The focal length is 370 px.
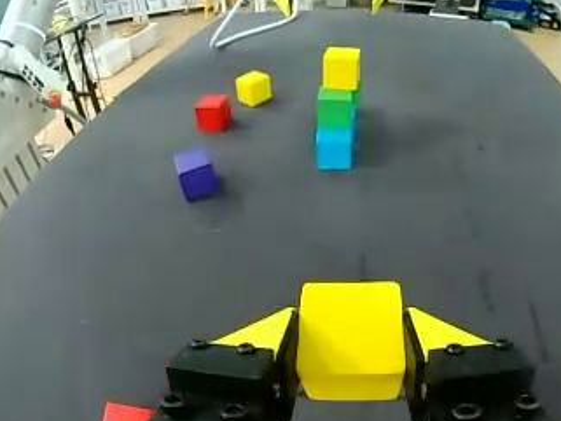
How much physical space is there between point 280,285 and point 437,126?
9.70 inches

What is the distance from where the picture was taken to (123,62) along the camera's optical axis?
293.0cm

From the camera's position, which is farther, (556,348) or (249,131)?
(249,131)

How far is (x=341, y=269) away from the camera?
24.5cm

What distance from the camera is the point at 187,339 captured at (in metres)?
0.219

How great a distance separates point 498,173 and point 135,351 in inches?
12.90

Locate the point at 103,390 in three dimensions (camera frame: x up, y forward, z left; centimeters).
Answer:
(-11.3, 19.5, 11.7)

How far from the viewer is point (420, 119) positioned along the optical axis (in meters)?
0.373

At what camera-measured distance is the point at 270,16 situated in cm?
74.1

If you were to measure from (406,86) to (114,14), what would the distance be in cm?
535.1

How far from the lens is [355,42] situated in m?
0.569

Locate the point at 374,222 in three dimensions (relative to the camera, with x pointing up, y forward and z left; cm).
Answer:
(-1.0, 27.2, -7.1)

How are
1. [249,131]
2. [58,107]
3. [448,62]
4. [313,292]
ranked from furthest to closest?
[58,107], [448,62], [249,131], [313,292]

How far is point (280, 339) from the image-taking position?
87 mm

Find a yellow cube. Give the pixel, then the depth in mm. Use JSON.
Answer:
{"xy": [352, 360], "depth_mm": 89}

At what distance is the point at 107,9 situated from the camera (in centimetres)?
429.2

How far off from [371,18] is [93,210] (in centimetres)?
65.0

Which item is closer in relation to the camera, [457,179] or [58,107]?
[457,179]
